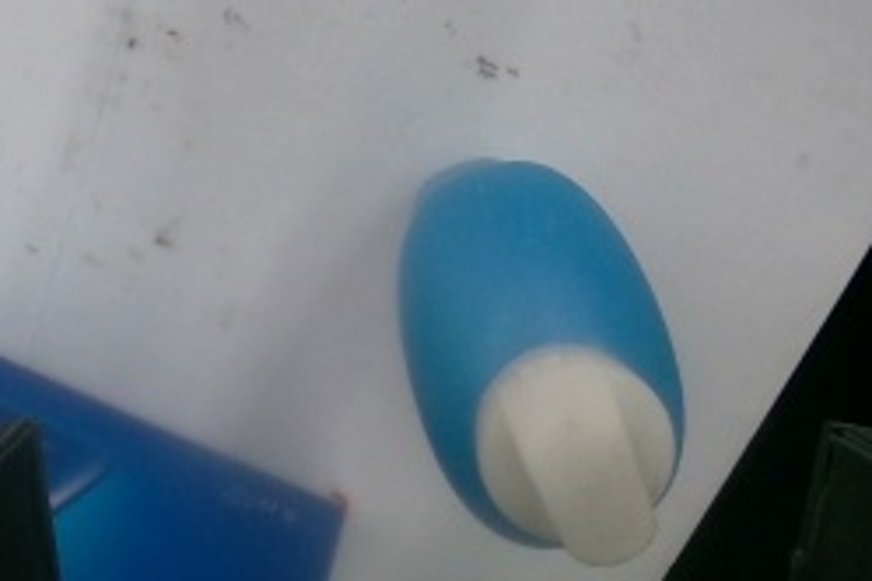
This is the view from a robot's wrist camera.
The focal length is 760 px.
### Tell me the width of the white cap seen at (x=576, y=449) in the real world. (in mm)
Just about 33 mm.

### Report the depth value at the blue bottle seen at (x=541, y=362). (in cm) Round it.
I'd estimate 13 cm.

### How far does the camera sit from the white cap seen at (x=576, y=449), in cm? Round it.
Depth: 12 cm.

